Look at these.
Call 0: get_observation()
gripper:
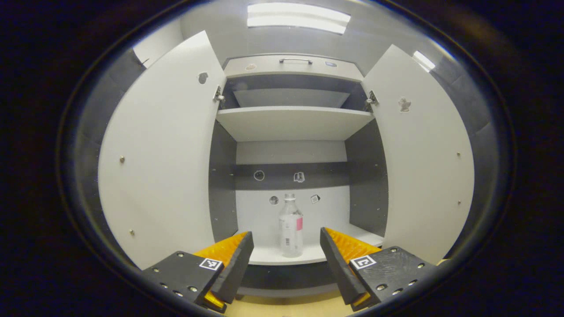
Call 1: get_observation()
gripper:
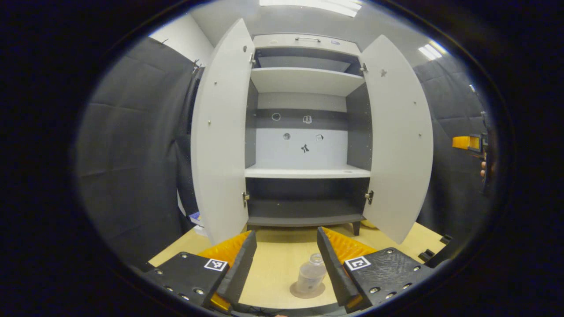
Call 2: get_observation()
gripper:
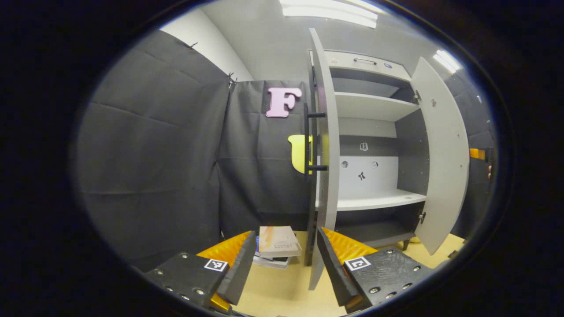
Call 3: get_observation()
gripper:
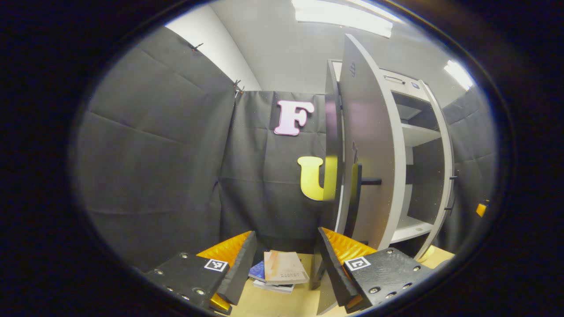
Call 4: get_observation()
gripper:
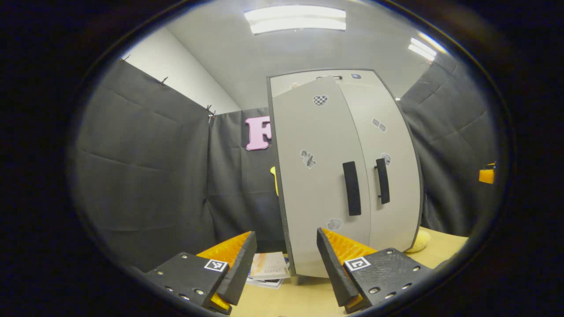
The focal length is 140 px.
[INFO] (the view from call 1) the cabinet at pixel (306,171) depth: 53 cm.
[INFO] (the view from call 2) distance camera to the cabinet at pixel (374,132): 67 cm.
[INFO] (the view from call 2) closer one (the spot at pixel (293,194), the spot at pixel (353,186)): The spot at pixel (353,186).
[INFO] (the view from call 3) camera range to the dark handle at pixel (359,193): 15 cm.
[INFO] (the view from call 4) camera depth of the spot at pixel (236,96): 260 cm.
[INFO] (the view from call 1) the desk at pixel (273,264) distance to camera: 37 cm.
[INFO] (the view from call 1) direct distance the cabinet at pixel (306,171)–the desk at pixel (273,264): 42 cm.
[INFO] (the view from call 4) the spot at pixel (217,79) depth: 198 cm.
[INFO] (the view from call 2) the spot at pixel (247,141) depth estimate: 97 cm.
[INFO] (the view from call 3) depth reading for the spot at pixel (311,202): 82 cm.
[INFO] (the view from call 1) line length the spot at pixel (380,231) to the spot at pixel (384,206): 30 cm.
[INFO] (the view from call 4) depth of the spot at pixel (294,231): 41 cm.
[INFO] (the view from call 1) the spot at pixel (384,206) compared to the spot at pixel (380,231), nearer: The spot at pixel (384,206).
